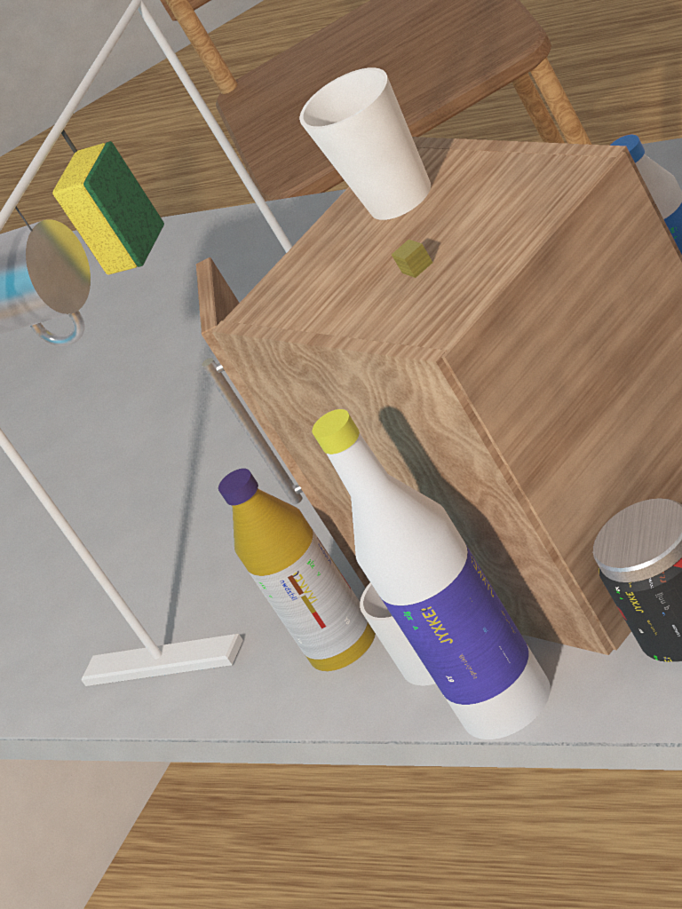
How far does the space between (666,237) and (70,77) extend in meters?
3.34

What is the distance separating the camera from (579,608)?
6.663ft

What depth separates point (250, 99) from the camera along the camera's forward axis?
12.413ft

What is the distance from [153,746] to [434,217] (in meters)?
0.54

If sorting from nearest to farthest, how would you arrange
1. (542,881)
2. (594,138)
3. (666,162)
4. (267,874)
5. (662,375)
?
(662,375)
(666,162)
(542,881)
(267,874)
(594,138)

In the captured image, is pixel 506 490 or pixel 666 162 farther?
pixel 666 162

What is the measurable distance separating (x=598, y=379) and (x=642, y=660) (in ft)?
0.72

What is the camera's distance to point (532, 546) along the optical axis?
6.583 ft

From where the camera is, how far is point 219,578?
2398 mm

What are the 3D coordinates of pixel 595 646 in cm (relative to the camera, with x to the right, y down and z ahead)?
(19.9, 15.0, 206.0)

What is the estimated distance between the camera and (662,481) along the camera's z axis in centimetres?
206.8

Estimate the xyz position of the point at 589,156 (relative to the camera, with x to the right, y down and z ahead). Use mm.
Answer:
(190, -227, 2016)

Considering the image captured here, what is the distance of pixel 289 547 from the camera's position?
214.1 cm

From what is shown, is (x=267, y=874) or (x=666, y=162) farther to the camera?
(x=267, y=874)

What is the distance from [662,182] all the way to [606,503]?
389 millimetres

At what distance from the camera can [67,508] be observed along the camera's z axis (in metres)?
2.62

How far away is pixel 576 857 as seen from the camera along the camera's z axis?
2979 mm
